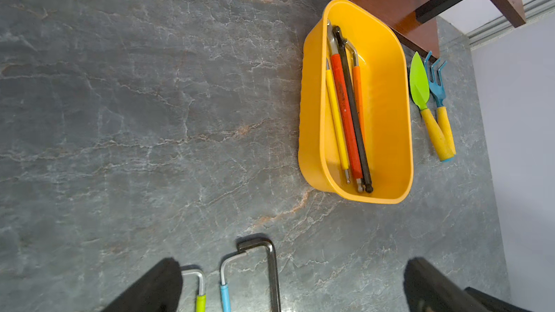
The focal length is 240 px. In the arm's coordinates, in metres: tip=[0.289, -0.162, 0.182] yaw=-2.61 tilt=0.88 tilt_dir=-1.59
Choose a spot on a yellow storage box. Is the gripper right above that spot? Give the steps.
Yellow storage box: pixel (384, 86)
Going straight down, the gripper lands at: (197, 230)
Offset right in the picture ~ 0.258 m
Offset up in the picture ~ 0.190 m
Picture right, in the arm's axes = (cos(yaw), sin(yaw)) = (cos(-2.61), sin(-2.61)) = (-0.862, -0.507)
Picture up, in the arm's axes = (-sin(yaw), cos(yaw)) = (0.507, -0.862)
Move = offset right * picture right + offset up * picture up = 0.258 * (-0.862, -0.507) + 0.190 * (0.507, -0.862) = (-0.126, -0.295) m
Goal = tip + move = (0.289, -0.162) + (-0.126, -0.295) = (0.163, -0.457) m
Distance to move = sqrt((-0.126)**2 + (-0.295)**2) = 0.321 m
Lined up (within 0.02 m)? 0.321 >= 0.02, so no
